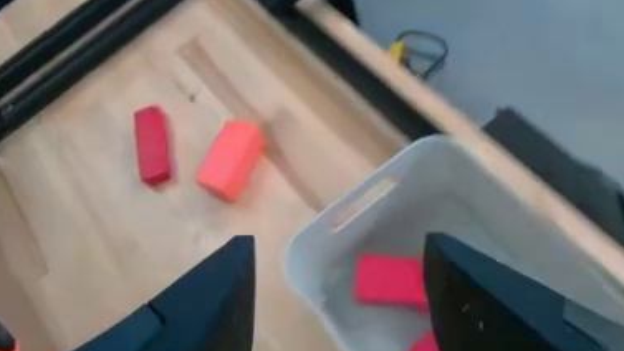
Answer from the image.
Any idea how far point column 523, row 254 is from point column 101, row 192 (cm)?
About 35.7 cm.
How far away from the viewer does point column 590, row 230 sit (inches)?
14.6 in.
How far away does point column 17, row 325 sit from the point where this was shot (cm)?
Approximately 44.8 cm.
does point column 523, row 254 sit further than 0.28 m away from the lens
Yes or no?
Yes.
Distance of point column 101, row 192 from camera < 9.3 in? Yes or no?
No.
